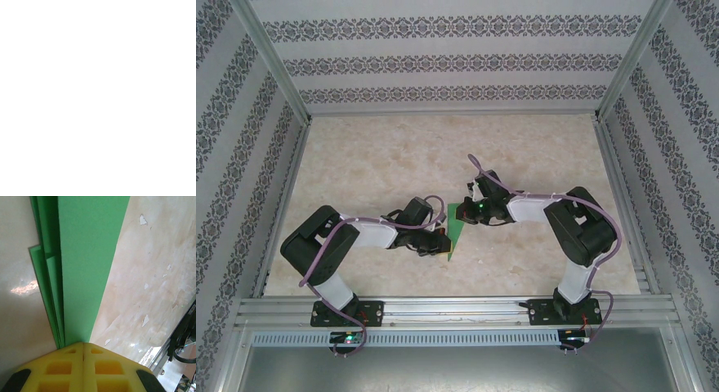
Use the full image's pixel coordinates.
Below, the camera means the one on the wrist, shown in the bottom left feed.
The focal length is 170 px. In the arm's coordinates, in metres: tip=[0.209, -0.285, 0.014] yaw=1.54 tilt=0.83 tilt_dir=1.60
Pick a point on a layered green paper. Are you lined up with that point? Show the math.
Layered green paper: at (84, 249)
Where the gripper would land if lowered vertically: (80, 349)
Error right in the picture ≈ -0.002 m
Error up in the picture ≈ 0.056 m
Picture right, in the arm's axes = (cos(yaw), sin(yaw)) = (cos(1.54), sin(1.54)) = (0.031, 1.000)
Picture up, in the arm's axes = (-sin(yaw), cos(yaw)) = (-1.000, 0.031)
Move = error right × picture right + error up × picture up = -0.002 × (0.031, 1.000) + 0.056 × (-1.000, 0.031) = (-0.056, 0.000) m
New position = tip + move = (0.209, -0.285) + (-0.056, 0.000) = (0.153, -0.285) m
Distance to move = √((-0.056)² + 0.000²) = 0.056 m
Lined up (within 0.02 m)? 0.056 ≥ 0.02, so no
